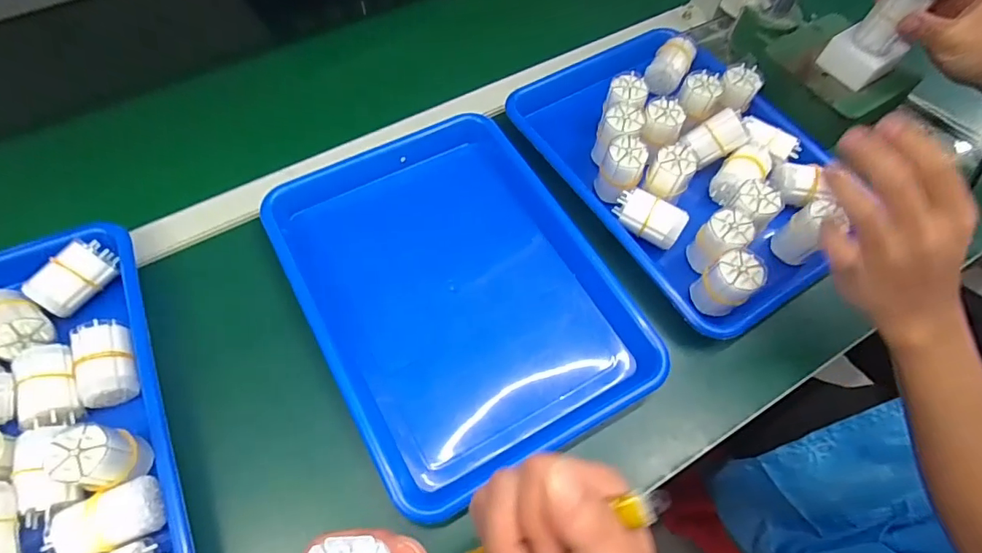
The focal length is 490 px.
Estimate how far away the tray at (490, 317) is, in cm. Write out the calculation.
Opposite edges: (361, 154), (547, 452)
Physical size ≈ 31.8 cm
Size in the image = sqrt((547 - 361)^2 + (452 - 154)^2) = 351 px
Distance = focal length * physical size / size in the image = 490 * 31.8 / 351 = 44.4 cm
